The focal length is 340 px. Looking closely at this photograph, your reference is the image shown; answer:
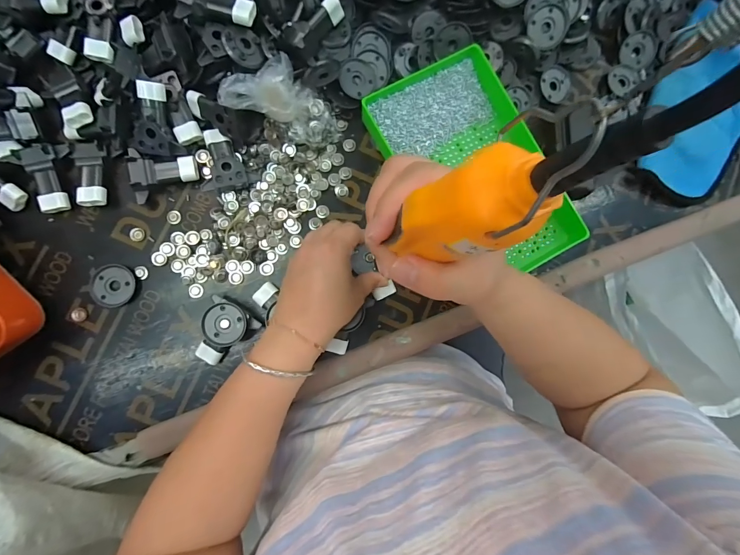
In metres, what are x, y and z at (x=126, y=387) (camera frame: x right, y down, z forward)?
(-0.249, 0.113, 0.346)

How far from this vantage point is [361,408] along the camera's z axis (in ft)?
1.087

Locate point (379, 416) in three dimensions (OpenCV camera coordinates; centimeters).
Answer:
(0.9, 12.9, 31.4)

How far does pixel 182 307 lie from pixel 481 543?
0.332 metres

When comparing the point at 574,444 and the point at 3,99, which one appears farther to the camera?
the point at 3,99

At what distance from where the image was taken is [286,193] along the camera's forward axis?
37.1 cm

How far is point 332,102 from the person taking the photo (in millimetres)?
378

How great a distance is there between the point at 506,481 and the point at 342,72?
1.324 ft

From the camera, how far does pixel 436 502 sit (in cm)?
22.6

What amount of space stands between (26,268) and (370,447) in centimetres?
39.0

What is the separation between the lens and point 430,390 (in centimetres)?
34.2

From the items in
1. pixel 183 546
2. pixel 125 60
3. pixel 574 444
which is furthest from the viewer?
pixel 125 60

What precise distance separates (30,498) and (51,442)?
0.057 metres

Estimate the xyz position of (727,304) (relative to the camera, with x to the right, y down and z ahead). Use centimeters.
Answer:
(57.4, 4.3, 54.5)

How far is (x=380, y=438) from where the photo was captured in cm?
29.3

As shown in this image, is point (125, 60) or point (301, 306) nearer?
point (301, 306)

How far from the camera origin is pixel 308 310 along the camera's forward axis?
0.272 metres

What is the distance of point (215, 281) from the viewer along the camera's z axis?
0.361 meters

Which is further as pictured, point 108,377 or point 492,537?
point 108,377

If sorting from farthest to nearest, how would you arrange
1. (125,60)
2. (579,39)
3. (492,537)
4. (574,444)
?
(579,39), (125,60), (574,444), (492,537)

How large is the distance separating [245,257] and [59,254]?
0.192 m

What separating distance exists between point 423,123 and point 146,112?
28.2 cm

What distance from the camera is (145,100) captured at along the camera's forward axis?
328mm
